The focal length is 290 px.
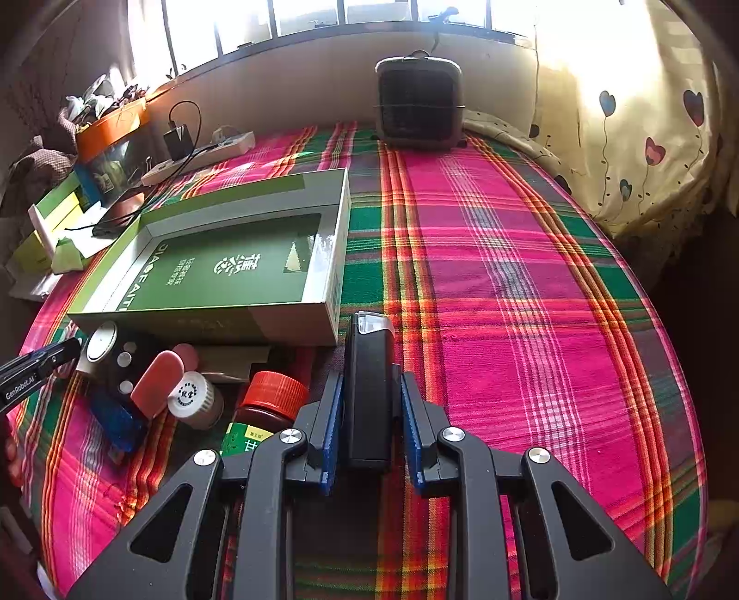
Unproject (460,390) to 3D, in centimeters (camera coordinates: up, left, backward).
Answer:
(-4.3, -4.4, -12.7)

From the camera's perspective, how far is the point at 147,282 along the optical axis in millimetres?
201

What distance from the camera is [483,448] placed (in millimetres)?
68

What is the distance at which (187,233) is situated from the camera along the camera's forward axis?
24.6 centimetres

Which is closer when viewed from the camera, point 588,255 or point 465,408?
point 465,408

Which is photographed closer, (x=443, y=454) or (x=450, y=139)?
(x=443, y=454)

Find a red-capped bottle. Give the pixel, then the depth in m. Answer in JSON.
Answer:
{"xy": [268, 407], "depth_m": 0.100}

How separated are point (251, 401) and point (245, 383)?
4.0 centimetres

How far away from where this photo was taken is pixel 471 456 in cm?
6.5

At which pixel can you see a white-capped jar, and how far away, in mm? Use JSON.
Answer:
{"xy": [194, 400], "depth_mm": 112}

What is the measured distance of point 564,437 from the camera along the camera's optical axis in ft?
0.34

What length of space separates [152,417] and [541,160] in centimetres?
52.8

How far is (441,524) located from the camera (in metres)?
0.09

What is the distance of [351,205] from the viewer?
245mm

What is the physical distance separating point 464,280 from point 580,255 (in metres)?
0.12

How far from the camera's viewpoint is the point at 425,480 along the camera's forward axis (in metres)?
0.06

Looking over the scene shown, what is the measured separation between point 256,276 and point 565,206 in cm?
30.4

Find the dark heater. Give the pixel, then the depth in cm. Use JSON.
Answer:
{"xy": [418, 101], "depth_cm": 29.4}

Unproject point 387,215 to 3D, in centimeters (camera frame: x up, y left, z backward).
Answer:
(7.1, -1.5, -23.1)

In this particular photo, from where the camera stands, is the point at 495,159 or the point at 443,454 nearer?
the point at 443,454
